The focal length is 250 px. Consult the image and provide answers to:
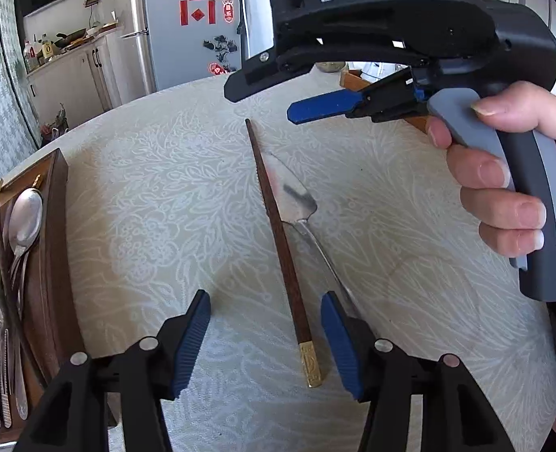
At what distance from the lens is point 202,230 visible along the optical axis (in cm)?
15.4

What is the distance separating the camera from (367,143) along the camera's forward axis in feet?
0.770

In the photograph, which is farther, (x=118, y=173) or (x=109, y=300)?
(x=118, y=173)

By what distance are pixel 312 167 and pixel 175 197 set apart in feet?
0.366

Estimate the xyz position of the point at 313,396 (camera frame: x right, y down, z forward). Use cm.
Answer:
(1.7, 7.8, 9.4)

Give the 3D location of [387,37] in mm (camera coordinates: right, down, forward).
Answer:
(52, -88, 82)

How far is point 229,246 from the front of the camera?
14.7 centimetres

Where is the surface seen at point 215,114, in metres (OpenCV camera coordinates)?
(-0.072, -0.132, 0.267)

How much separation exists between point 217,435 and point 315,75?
50.4cm

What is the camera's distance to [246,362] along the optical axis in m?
0.104

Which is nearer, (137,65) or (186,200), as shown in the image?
(186,200)

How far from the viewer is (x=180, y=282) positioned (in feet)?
0.423

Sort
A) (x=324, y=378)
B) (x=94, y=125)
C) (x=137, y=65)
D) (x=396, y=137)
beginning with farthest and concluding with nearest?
1. (x=137, y=65)
2. (x=94, y=125)
3. (x=396, y=137)
4. (x=324, y=378)

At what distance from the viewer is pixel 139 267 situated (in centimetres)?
13.3

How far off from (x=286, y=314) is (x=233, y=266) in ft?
0.134

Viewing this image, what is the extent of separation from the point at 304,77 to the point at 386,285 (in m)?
0.390

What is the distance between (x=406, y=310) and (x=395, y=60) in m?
0.134

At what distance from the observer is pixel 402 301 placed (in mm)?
126

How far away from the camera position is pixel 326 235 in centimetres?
15.5

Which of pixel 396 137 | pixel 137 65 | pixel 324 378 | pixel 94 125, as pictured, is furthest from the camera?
pixel 137 65

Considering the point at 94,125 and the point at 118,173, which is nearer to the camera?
the point at 118,173

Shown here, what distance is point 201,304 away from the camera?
10.5 cm

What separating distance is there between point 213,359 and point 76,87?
85.79 inches
